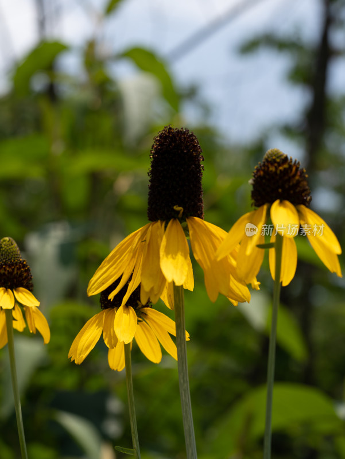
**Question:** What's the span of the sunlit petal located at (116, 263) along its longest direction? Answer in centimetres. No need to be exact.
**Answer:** 4

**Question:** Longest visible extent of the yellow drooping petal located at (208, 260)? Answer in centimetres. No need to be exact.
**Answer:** 4

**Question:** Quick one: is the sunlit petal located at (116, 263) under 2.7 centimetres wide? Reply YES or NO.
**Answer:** YES

